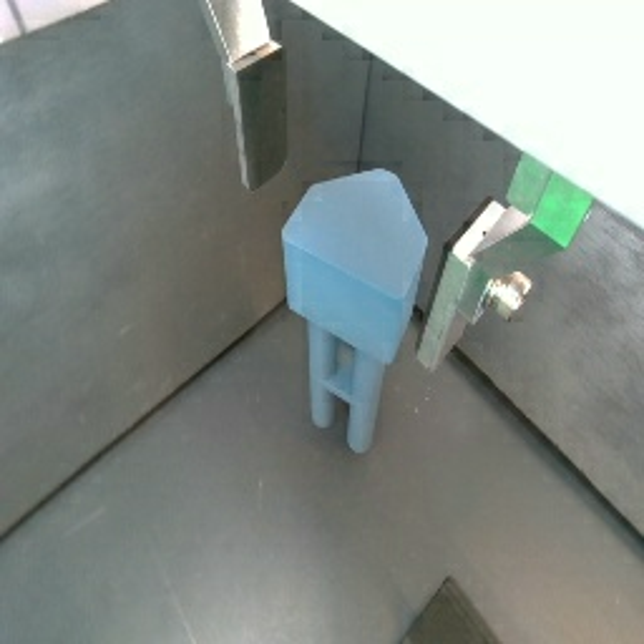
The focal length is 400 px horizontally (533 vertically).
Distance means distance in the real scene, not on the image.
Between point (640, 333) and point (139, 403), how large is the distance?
1.164 feet

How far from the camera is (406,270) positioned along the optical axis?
6.87 inches

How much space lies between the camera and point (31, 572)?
26.1 cm

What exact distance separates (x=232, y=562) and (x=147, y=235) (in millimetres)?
188

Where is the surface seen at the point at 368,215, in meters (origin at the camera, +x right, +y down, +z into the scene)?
(0.026, -0.040, 0.191)

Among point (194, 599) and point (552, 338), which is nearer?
point (194, 599)

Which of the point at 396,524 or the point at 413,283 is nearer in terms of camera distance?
the point at 413,283

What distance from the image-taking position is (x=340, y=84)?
0.365 m

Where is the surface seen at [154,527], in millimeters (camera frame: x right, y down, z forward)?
(-111, 106, 273)

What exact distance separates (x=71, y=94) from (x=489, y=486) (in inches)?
14.12

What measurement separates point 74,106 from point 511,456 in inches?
14.37

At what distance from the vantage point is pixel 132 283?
294mm

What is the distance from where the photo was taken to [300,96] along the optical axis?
347mm

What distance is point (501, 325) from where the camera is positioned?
0.304 meters

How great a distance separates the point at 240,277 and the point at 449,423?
190 millimetres

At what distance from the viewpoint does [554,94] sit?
0.206 feet

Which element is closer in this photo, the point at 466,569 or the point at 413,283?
the point at 413,283

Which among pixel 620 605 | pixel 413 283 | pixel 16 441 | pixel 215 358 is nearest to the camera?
pixel 413 283

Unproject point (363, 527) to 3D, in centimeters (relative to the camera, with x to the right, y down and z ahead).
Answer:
(3.4, 10.5, 27.1)

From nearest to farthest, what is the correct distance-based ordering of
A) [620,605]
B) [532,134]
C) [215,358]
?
[532,134], [620,605], [215,358]

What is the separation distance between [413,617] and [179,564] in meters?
0.154

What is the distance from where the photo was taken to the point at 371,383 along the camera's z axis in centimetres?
23.6

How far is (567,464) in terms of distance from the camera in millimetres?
286
